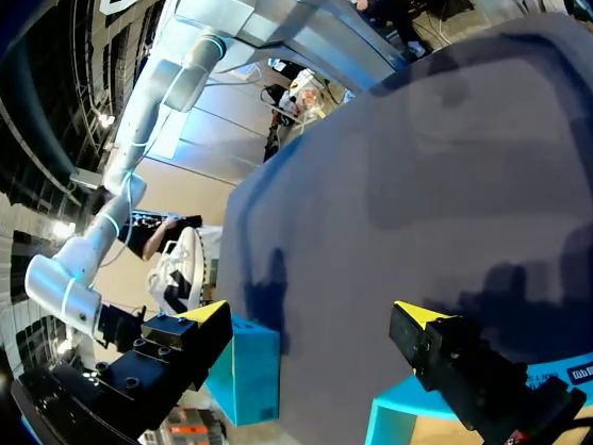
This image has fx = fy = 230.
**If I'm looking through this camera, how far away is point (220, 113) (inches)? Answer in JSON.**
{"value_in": 96.9}

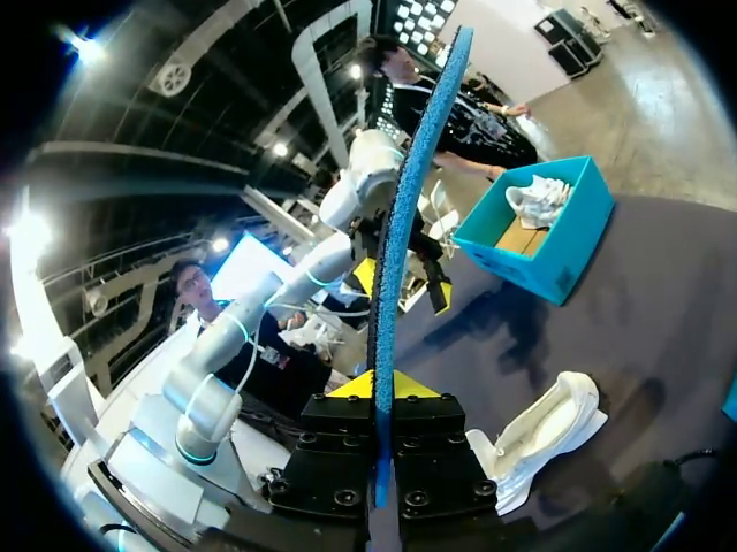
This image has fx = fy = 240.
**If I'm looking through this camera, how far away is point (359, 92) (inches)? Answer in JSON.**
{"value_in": 231.6}

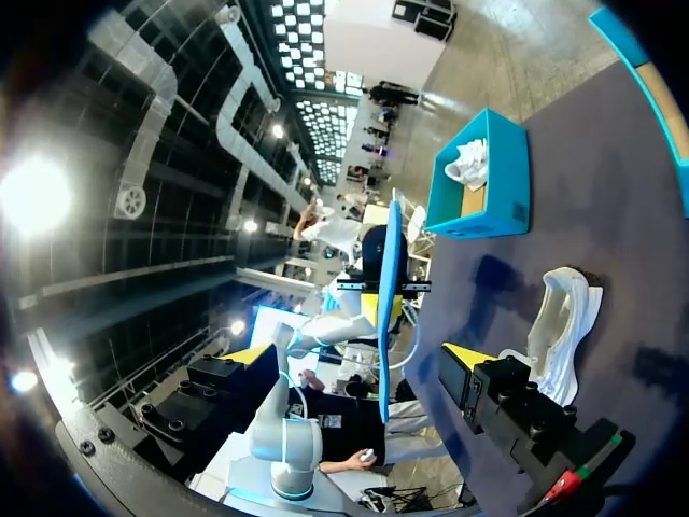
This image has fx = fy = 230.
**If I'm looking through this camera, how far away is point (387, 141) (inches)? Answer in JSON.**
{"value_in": 268.6}

